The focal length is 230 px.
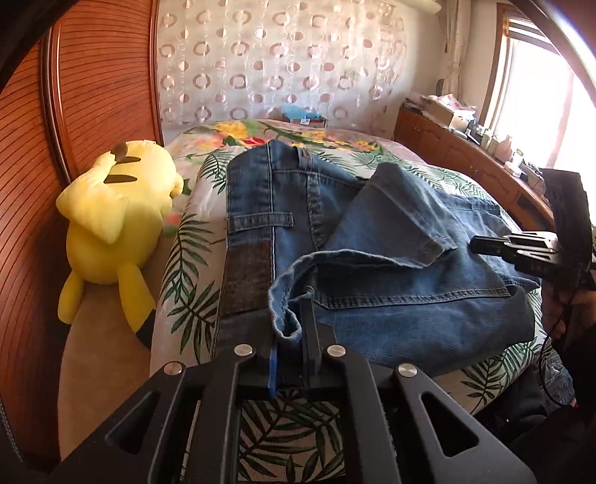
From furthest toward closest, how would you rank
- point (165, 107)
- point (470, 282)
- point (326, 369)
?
point (165, 107)
point (470, 282)
point (326, 369)

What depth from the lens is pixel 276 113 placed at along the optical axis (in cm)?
177.6

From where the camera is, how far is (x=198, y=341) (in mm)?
146

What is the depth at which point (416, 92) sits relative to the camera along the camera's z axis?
167.2cm

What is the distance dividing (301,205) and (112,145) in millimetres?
782

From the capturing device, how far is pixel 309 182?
0.203 m

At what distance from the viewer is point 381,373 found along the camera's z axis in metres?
0.066

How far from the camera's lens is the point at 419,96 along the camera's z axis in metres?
1.590

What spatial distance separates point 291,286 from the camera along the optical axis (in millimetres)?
129

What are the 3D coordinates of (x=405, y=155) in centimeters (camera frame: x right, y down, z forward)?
(71.3, -60.0, 124.1)

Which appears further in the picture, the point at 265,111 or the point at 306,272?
the point at 265,111

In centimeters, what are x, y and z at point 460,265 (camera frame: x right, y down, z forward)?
(16.4, 1.5, 18.1)

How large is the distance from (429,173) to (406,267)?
0.385 metres

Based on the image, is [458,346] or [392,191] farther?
[392,191]

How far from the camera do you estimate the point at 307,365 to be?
7.2 cm

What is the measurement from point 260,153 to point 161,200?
393 mm

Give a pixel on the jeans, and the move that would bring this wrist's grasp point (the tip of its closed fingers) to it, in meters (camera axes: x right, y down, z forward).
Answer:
[373,268], offset (0.058, -0.022, 0.027)

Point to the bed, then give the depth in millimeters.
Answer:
(186, 283), 179 millimeters

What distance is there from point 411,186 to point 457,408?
232 mm
